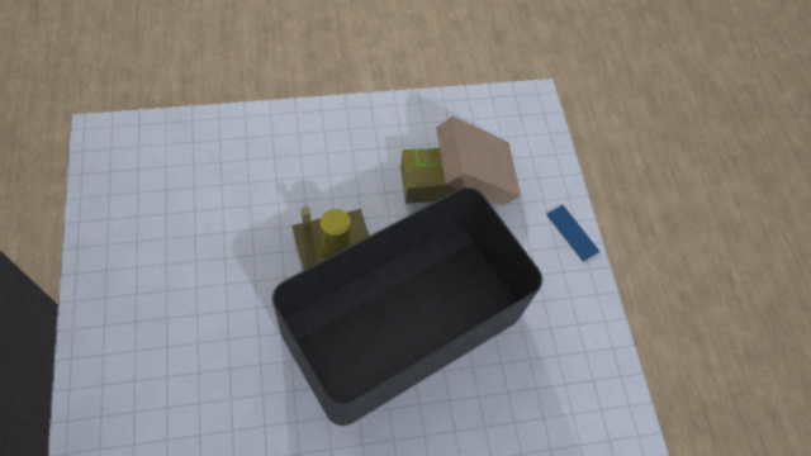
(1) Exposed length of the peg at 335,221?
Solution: 5.6 cm
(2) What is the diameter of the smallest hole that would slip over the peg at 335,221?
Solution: 3.0 cm
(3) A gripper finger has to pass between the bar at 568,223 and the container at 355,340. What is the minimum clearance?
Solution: 9.3 cm
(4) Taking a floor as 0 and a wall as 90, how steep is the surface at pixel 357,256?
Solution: 90 deg
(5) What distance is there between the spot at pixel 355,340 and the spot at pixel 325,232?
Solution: 11.7 cm
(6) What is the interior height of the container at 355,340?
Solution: 9.1 cm
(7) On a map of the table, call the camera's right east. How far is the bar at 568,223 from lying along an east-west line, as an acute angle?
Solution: 58 deg
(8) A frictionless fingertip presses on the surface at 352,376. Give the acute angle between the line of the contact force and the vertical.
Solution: 0 deg
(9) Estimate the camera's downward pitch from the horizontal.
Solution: 63 deg
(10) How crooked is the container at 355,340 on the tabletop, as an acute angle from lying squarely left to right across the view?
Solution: 32 deg
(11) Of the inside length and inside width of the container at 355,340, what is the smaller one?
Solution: 12.7 cm
